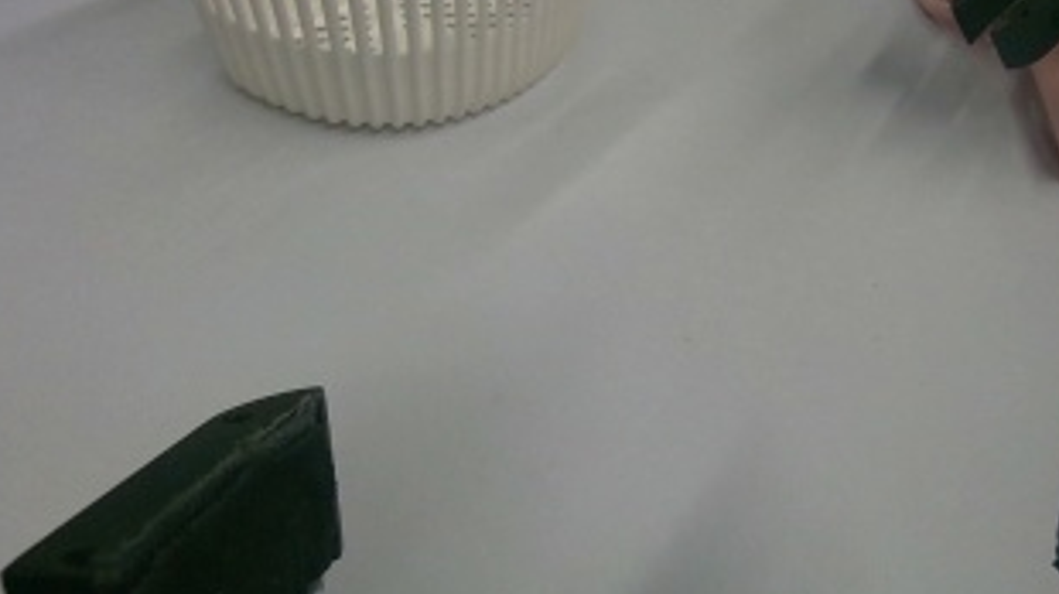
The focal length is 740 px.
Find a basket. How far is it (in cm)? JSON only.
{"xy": [459, 25], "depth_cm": 23.7}
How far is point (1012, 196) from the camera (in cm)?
29.2
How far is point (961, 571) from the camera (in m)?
0.189
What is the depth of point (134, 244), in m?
0.217
